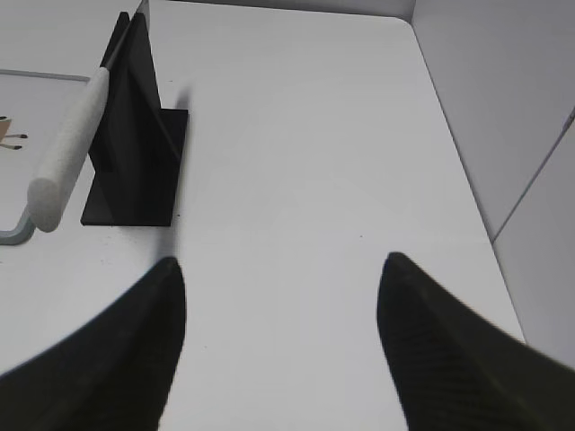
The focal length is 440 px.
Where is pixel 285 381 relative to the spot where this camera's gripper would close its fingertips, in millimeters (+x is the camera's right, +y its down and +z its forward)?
(-2, 112, 212)

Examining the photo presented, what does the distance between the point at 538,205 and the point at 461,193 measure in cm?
10.1

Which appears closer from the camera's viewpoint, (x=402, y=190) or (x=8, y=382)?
(x=8, y=382)

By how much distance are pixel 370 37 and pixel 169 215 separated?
39.5 centimetres

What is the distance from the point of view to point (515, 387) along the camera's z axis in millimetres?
64

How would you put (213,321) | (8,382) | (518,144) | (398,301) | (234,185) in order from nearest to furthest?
(8,382), (398,301), (213,321), (518,144), (234,185)

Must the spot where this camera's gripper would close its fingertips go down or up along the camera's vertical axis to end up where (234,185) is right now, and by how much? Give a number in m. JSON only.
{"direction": "up", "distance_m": 0.039}

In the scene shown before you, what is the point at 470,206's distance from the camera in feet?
1.484

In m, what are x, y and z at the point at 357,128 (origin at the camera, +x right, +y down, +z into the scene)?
(0.078, -0.081, 0.508)

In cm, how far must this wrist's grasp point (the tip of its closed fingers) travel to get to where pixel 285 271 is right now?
27.1

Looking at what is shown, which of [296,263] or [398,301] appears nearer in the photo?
[398,301]

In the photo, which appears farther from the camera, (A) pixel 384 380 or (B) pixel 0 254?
(B) pixel 0 254

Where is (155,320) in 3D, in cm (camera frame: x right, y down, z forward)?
(-2.8, 2.6, 9.4)

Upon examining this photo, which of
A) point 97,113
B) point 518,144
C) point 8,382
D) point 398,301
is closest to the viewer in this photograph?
point 8,382

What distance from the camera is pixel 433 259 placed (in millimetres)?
410

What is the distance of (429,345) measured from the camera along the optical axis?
8.7 cm

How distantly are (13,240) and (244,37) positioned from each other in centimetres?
37.6

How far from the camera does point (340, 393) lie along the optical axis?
33.2 centimetres

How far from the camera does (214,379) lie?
33.0 cm

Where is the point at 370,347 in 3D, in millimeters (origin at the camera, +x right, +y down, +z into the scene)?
(65, 119, 355)

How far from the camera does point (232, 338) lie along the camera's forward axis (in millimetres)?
349

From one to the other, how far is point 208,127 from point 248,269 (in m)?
0.181

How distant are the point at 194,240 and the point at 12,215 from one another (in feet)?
0.526

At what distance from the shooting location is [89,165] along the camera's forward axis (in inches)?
17.42

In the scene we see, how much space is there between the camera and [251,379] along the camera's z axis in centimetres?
33.2

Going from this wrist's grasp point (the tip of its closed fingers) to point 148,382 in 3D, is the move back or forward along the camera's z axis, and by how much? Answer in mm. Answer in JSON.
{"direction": "back", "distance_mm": 31}

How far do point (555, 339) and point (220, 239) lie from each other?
283 millimetres
